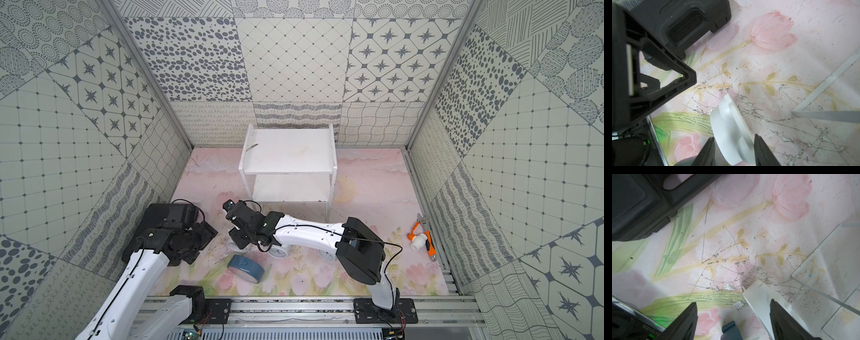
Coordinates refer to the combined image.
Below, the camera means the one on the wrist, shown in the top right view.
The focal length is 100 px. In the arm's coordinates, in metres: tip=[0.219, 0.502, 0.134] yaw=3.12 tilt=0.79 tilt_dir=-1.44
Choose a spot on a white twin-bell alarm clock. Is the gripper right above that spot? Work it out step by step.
White twin-bell alarm clock: pixel (729, 129)
Going straight down, the gripper lands at: (736, 138)
Offset right in the image ≈ -0.009 m
Offset up in the image ≈ 0.009 m
Image right, in the arm's axes = (cos(yaw), sin(yaw)) = (cos(3.12), sin(3.12)) = (-1.000, 0.022)
Image up, in the arm's axes = (-sin(yaw), cos(yaw)) = (-0.022, -1.000)
Move = offset right × image right + offset up × image up = -0.009 × (-1.000, 0.022) + 0.009 × (-0.022, -1.000) = (0.009, -0.009) m
Target = tip + move = (0.219, 0.502) + (0.009, -0.009) = (0.228, 0.493) m
Distance to move = √(0.009² + (-0.009)²) = 0.013 m
Lined up (within 0.02 m)? 0.013 < 0.02, so yes
